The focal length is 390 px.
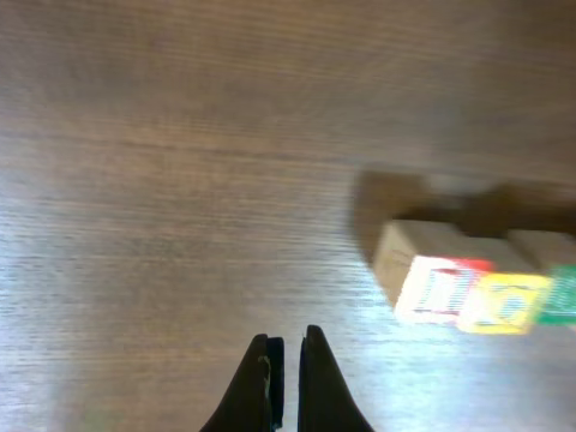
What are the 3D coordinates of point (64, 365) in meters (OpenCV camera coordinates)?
(-0.106, 0.071, 0.179)

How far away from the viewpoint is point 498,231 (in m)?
0.18

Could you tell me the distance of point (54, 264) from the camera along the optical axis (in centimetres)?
15.5

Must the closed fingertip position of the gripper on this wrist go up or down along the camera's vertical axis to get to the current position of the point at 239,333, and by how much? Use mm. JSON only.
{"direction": "down", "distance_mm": 22}

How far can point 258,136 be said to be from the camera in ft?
0.47

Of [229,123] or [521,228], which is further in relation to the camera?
[521,228]

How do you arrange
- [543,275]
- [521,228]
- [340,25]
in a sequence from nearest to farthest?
[340,25], [543,275], [521,228]

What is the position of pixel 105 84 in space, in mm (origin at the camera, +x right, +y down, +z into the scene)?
(-61, -44, 129)

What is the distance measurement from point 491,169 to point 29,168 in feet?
0.59

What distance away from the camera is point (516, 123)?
0.16 m

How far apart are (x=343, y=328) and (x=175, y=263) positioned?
8.8 cm

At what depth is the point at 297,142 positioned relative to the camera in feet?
0.48

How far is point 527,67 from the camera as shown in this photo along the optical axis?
14.6 cm

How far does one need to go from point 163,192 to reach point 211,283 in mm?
47

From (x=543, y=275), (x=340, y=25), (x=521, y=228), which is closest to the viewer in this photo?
(x=340, y=25)

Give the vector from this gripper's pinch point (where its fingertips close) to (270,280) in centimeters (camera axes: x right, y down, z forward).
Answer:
(-0.4, -0.5, 7.8)

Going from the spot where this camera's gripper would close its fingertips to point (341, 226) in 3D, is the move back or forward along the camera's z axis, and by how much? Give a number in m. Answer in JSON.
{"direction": "forward", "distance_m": 0.071}

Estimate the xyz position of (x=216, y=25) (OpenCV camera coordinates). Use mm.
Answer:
(-23, -62, 126)

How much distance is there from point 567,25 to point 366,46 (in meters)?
0.07

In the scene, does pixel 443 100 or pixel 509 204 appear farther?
pixel 509 204

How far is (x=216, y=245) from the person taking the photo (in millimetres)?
162

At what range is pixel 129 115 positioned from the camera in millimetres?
134

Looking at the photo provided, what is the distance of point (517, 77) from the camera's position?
0.484 ft

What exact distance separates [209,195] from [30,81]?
7.0 cm

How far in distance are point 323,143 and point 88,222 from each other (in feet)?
0.32

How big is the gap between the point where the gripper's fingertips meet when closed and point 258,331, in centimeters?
9.4
